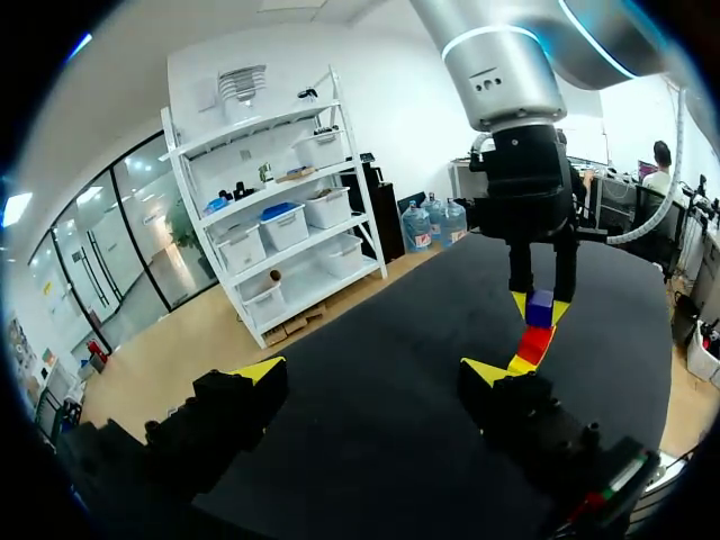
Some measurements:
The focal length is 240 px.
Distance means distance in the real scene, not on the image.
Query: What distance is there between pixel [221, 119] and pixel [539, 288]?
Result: About 194.6 cm
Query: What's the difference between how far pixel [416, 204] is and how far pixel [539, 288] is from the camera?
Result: About 199.9 cm
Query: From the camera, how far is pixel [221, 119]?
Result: About 114.3 cm
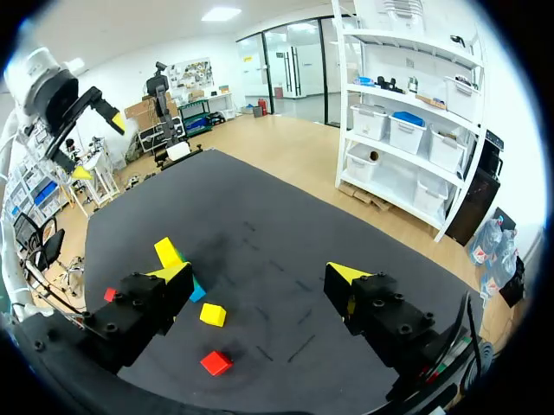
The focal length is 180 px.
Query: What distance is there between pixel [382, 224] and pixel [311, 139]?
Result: About 178.3 cm
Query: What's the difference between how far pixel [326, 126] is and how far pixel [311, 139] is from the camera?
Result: About 43.1 cm
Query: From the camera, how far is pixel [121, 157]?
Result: About 289.6 cm
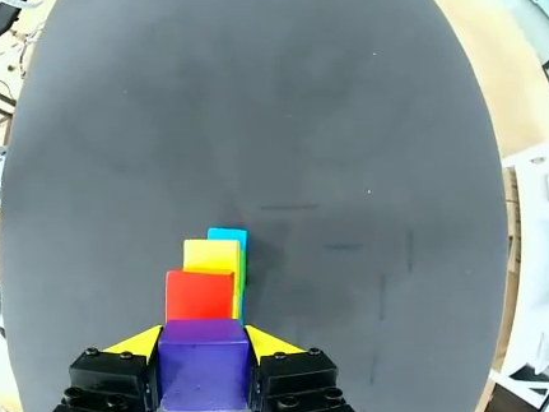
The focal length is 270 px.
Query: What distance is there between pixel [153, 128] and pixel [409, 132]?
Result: About 26.4 cm
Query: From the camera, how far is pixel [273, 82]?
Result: About 25.4 cm
